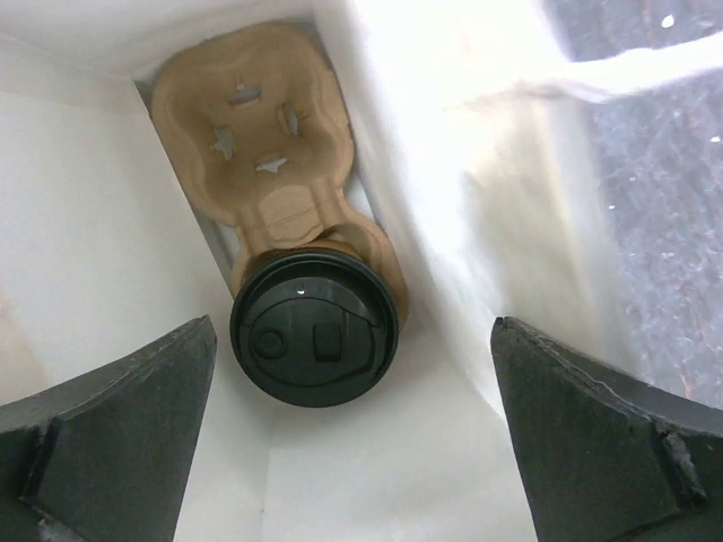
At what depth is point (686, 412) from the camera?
0.256 feet

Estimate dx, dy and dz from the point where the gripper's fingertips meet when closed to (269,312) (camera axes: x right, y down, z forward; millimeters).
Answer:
(-43, 3, 93)

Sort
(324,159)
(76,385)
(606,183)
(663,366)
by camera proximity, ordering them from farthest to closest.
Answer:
1. (663,366)
2. (606,183)
3. (324,159)
4. (76,385)

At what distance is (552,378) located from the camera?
10.4 centimetres

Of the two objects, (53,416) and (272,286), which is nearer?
(53,416)

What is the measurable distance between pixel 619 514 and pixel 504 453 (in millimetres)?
114

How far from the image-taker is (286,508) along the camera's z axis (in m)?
0.205

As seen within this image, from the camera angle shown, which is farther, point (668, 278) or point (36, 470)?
point (668, 278)

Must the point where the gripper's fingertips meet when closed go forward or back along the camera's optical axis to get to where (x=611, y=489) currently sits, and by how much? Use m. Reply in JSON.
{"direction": "back", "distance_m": 0.069}

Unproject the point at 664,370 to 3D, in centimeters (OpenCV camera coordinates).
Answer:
(26.2, 8.6, 41.9)

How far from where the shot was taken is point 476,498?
0.572 ft

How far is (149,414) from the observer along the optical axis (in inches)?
3.98

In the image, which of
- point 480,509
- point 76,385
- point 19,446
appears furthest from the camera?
point 480,509

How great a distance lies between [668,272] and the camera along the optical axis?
39.8cm

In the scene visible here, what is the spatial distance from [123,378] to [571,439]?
8.9 centimetres

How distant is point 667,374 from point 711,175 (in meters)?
0.169

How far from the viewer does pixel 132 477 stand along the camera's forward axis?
0.094 m

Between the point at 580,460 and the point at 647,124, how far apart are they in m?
0.358

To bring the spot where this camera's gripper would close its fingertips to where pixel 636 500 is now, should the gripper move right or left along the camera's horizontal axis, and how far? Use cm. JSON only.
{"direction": "right", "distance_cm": 4.4}

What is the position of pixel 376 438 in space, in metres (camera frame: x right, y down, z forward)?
(0.007, 0.078, 0.228)

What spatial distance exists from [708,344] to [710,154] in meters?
0.163

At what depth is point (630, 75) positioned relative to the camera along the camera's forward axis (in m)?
0.357

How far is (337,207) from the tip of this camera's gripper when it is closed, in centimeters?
17.0

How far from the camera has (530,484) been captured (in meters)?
0.117

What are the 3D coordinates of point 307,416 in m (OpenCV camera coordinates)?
(-0.029, 0.080, 0.268)

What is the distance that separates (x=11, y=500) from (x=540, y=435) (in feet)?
0.325

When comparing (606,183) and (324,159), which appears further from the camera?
(606,183)
